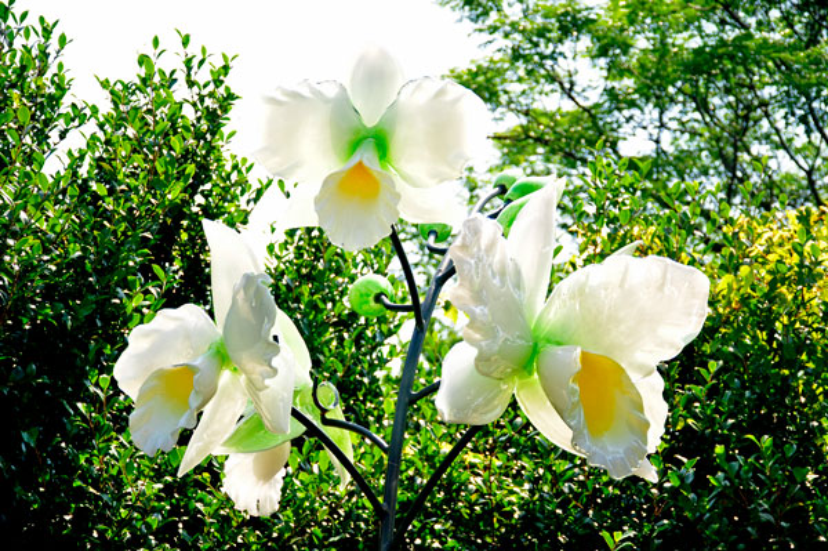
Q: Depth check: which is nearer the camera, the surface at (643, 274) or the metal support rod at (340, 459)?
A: the surface at (643, 274)
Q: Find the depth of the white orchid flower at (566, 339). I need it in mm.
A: about 2653 mm
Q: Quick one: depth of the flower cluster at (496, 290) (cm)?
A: about 260.3 cm
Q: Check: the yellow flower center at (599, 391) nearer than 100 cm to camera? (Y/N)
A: N
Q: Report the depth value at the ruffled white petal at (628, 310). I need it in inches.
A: about 103.3 in
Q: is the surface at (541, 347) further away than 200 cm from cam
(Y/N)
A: Y
